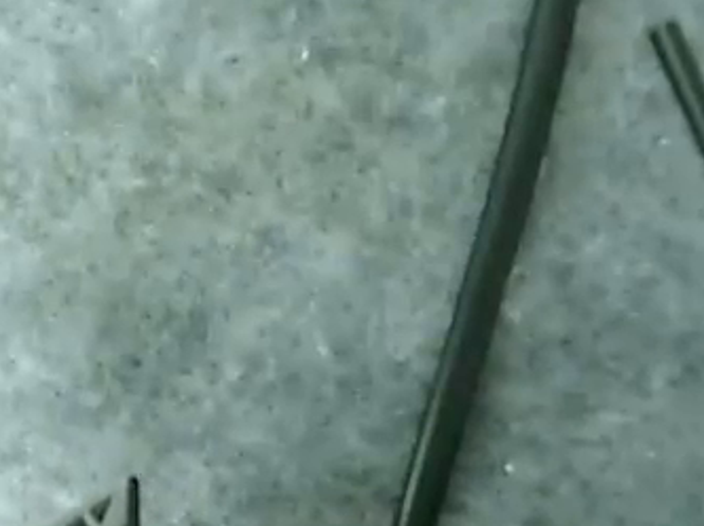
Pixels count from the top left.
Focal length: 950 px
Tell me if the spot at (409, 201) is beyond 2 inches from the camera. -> Yes
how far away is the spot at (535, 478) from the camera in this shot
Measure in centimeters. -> 12.5 centimeters
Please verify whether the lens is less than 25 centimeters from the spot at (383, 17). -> Yes
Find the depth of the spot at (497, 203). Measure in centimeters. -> 12.6 centimeters
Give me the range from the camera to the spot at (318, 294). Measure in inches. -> 5.0 inches
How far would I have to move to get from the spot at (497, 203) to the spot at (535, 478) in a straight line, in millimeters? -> 36 millimeters
